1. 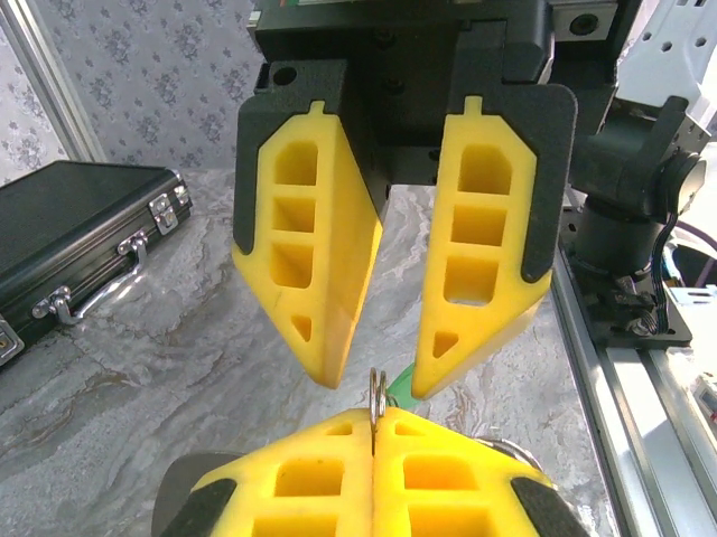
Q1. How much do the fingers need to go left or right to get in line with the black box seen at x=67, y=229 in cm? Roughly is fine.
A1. 28 left

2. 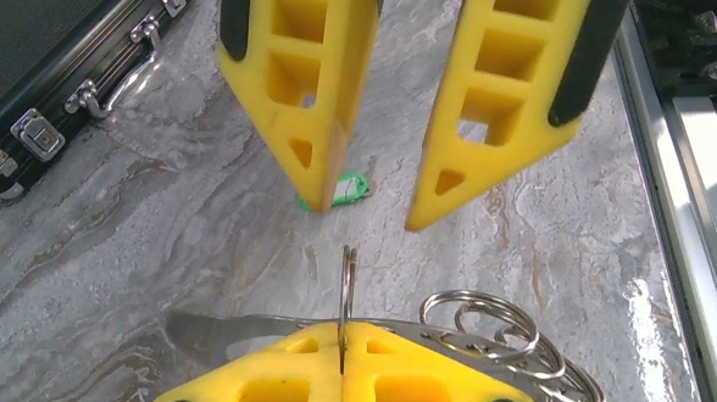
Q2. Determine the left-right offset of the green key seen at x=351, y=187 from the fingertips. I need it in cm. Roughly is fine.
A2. 1 right

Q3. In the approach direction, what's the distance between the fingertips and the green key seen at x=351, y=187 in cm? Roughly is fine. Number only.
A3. 22

